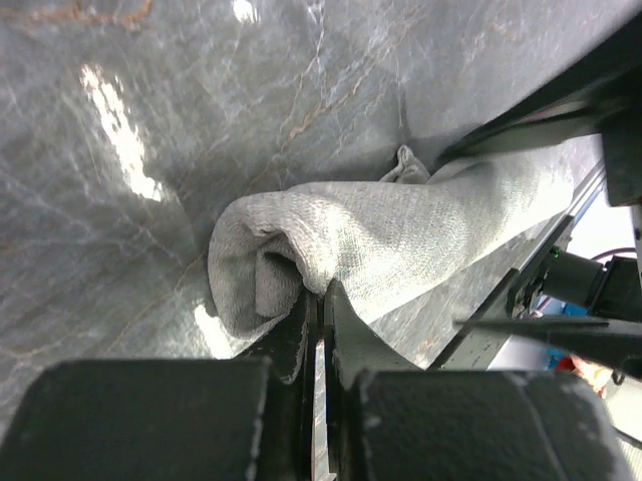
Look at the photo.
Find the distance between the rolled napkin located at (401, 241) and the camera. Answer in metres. 0.163m
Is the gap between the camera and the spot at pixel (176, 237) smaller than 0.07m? no
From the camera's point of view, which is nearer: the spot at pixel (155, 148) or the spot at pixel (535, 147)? the spot at pixel (155, 148)
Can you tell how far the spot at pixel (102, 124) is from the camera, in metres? 0.100m
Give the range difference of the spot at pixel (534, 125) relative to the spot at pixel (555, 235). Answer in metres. -0.337m
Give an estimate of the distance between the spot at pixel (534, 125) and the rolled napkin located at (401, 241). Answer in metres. 0.088m
